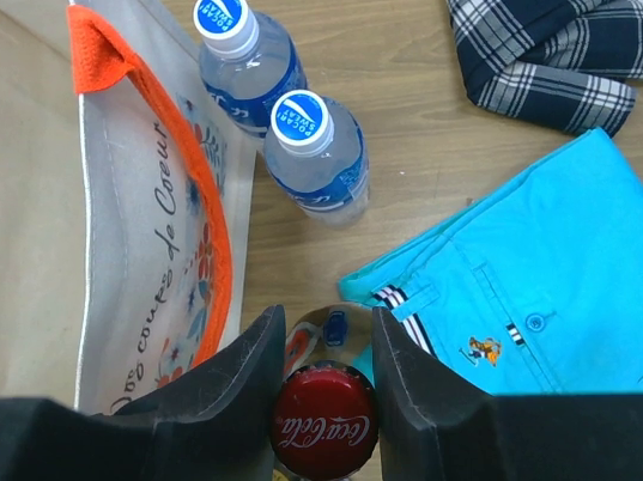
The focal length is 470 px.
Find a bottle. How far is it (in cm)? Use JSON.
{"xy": [249, 59], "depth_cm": 26.8}
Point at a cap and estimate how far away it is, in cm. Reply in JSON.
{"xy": [323, 436], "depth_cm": 10.5}
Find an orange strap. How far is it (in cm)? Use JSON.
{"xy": [105, 59], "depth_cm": 20.2}
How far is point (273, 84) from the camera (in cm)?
28.8
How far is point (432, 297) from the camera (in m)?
0.397
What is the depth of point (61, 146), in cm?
36.7
